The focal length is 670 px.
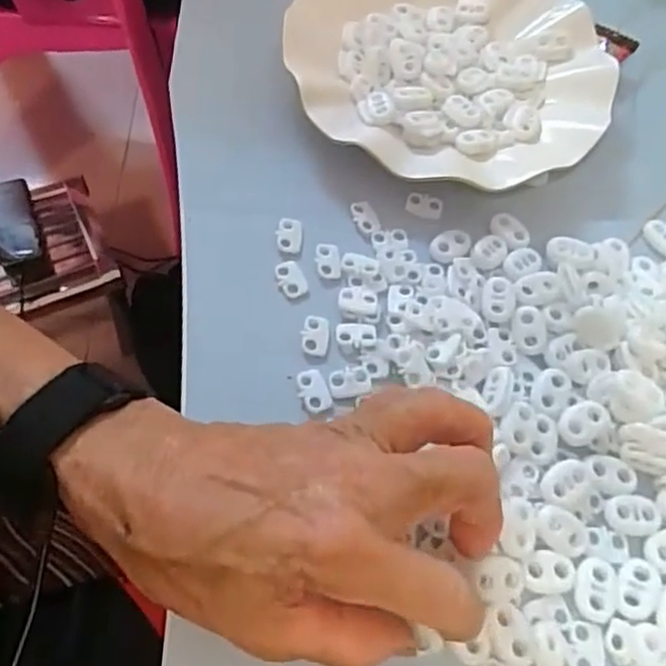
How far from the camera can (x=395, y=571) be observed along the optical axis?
21.9 centimetres

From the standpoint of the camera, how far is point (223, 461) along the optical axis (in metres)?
0.232

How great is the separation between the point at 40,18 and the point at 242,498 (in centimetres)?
80.4

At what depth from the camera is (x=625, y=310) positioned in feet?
1.029

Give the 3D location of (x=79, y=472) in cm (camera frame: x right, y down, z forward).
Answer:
(-8.7, 4.7, 23.5)

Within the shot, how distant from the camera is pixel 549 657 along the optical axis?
0.261 m

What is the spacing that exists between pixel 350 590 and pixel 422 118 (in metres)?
0.237

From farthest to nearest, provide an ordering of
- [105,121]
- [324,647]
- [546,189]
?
1. [105,121]
2. [546,189]
3. [324,647]

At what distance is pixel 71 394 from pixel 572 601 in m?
0.202

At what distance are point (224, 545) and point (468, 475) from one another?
3.25 inches

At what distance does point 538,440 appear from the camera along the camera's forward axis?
296 millimetres

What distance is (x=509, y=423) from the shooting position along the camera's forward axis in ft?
0.969

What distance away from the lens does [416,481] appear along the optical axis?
0.231m

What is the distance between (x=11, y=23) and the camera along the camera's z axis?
0.812m

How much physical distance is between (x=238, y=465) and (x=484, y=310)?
14.5 cm

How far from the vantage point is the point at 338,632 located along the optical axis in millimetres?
234

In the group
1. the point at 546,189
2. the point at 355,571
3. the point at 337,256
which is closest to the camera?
the point at 355,571

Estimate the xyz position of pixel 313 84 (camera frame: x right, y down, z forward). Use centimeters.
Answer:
(-1.1, -13.3, 34.4)

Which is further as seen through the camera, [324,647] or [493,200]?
[493,200]

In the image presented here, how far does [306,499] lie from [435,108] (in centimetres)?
23.0

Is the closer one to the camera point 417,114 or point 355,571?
point 355,571

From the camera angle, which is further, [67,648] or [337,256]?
[67,648]

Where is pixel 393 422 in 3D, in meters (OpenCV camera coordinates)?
(0.021, 0.030, 0.243)
